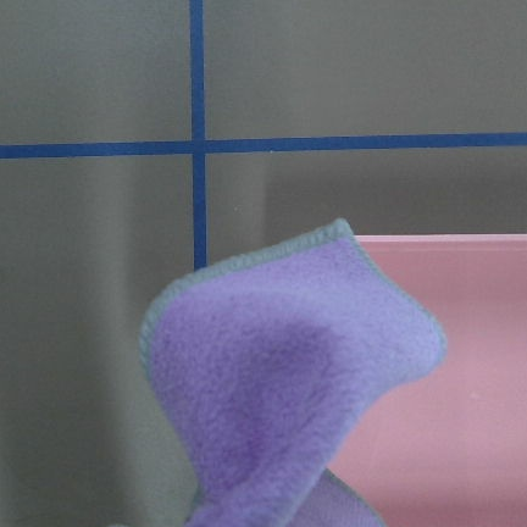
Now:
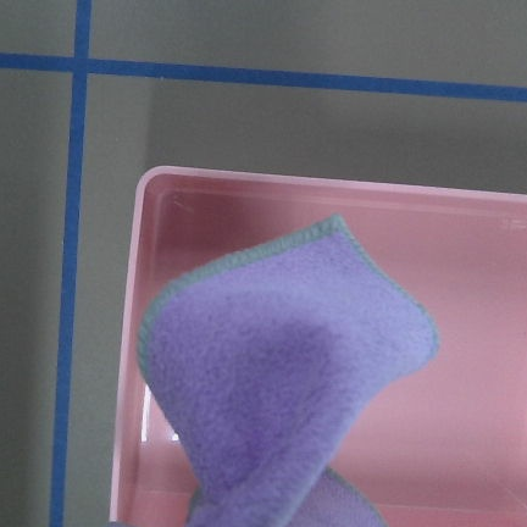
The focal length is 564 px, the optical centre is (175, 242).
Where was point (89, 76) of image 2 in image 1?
[207, 156]
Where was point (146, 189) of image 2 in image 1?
hidden
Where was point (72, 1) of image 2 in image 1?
[187, 92]
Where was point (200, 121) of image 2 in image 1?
[311, 187]
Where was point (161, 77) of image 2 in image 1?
[272, 151]
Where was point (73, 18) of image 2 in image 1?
[189, 107]
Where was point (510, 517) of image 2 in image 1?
out of view
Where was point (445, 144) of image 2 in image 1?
out of view
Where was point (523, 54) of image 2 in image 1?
out of view
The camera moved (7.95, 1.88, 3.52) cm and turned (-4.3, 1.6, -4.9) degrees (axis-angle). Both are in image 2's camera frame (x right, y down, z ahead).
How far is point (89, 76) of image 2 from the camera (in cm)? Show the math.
In image 1: (207, 156)
Lens distortion: small
Without the rotation = (207, 156) rotated by (4.3, -1.6, 4.9) degrees = (201, 115)
Parallax in x = 201 - 89 = 112 px
Pixels from centre = 201 - 175 = 26 px
Depth = (focal length * move right - pixels from centre * move ahead) / parallax = (564 * 7.95 - 26 * 3.52) / 112 = (4483.8 - 91.52) / 112 = 4392.28 / 112 = 39.2 cm
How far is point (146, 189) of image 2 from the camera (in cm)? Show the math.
In image 1: hidden, so can't triangulate
Estimated depth ~ 31.2 cm
